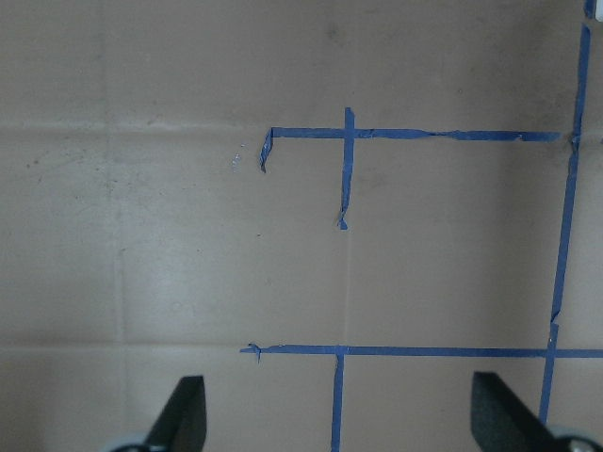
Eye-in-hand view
Work out how far the spot at (200, 274) is from the camera's viewpoint. Tell me briefly.
Answer: 48.4cm from the camera.
Using depth, how far is the spot at (4, 123) from the spot at (93, 280)? Tell me briefly.
Answer: About 18.8cm, straight-line.
The spot at (368, 57) is less than 70cm from camera, true?
Answer: yes
What is the distance between the camera and the spot at (4, 123)? Tell me briefly.
Answer: I'd say 45.6cm.
Estimate how far from the lens the spot at (308, 415) is. Tell me briefly.
Answer: 51.2cm from the camera.
distance camera the spot at (515, 275)
Tell me briefly.
Answer: Depth: 48.4cm.
The spot at (93, 280) is how far from the camera? Tell me briefly.
Answer: Somewhere near 48.4cm.
Depth to the spot at (462, 405), please. Tell me briefly.
Answer: Its depth is about 50.9cm.
